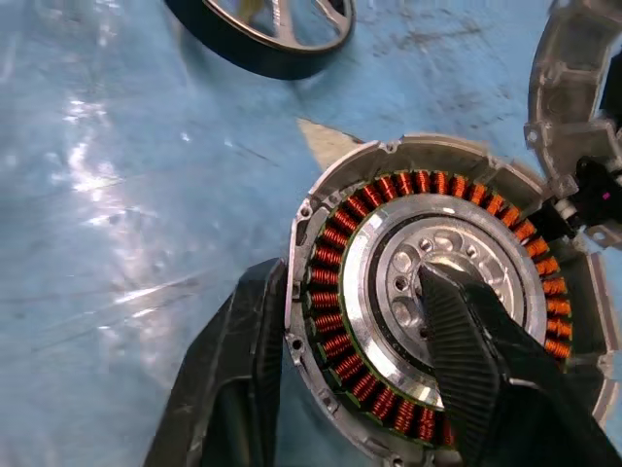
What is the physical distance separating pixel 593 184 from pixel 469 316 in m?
0.060

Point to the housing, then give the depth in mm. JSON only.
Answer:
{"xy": [386, 254], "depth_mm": 100}

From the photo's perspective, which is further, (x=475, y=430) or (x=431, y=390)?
(x=431, y=390)

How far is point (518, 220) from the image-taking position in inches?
4.42

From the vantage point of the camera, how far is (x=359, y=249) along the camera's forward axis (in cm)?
10.0

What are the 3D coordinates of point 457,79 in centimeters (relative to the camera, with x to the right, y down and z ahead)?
(7.4, -7.7, 18.7)

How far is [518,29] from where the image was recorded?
21.4 cm

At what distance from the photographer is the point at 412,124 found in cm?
16.9

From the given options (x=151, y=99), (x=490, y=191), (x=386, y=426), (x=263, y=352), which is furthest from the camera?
(x=151, y=99)

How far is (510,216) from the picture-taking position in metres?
0.109

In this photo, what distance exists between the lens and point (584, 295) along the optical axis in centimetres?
10.5

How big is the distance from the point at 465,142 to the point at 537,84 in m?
0.023

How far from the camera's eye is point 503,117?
18.3cm

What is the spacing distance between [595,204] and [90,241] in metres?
0.145

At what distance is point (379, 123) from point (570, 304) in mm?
98

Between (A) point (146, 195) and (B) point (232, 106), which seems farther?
(B) point (232, 106)

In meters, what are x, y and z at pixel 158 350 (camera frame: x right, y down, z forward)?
(-0.044, 0.034, 0.113)

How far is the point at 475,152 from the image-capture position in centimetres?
11.1
